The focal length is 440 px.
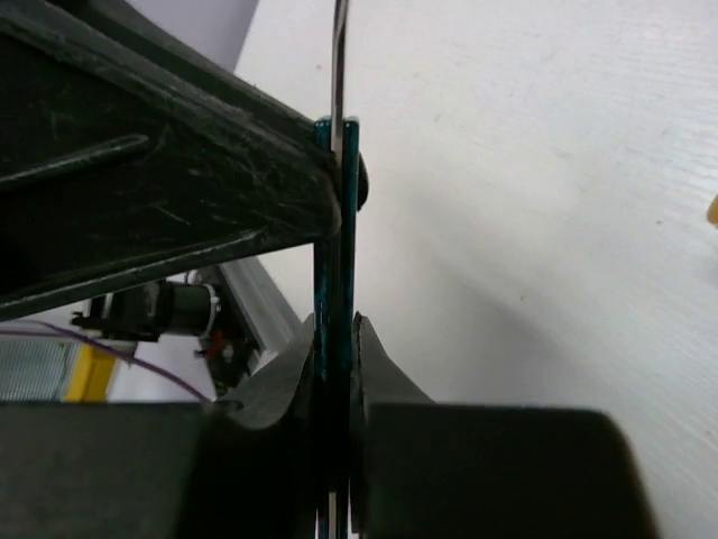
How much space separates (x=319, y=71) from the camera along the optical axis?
45.3 cm

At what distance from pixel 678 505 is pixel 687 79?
180mm

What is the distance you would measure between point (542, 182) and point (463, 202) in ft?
0.17

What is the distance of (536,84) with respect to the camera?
9.84 inches

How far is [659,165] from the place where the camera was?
0.20m

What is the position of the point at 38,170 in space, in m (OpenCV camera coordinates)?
(-0.059, -0.020, 0.081)

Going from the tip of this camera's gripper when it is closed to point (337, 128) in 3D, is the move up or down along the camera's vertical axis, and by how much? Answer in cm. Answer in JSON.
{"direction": "up", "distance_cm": 4.6}

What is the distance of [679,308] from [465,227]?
4.86 inches

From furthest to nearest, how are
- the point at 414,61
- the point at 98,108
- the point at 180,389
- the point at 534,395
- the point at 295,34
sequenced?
1. the point at 180,389
2. the point at 295,34
3. the point at 414,61
4. the point at 534,395
5. the point at 98,108

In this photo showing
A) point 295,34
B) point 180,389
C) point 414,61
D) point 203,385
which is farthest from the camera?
point 180,389

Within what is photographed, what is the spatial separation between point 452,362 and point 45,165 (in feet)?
0.76

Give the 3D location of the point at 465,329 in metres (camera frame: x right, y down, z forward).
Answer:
(0.063, 0.032, 0.263)

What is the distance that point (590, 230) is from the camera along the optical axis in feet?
0.70

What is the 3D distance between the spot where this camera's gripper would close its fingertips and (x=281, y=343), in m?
0.29

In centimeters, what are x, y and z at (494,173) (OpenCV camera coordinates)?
(8.1, -6.2, 26.4)

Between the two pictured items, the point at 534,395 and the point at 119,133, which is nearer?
the point at 119,133

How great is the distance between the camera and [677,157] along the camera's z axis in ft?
0.62

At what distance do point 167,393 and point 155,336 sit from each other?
0.23 meters

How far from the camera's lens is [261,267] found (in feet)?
1.60

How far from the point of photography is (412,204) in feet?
1.03

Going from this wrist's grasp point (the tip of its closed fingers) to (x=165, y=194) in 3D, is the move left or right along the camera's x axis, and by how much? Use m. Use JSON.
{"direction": "left", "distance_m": 0.030}

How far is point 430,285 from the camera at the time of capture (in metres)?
0.29

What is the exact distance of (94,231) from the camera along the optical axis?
86mm

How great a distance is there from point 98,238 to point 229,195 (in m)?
0.03

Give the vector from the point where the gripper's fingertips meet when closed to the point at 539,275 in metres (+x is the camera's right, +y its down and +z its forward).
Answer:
(0.101, -0.017, 0.082)

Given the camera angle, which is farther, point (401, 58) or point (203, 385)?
point (203, 385)

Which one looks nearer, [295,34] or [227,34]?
[295,34]
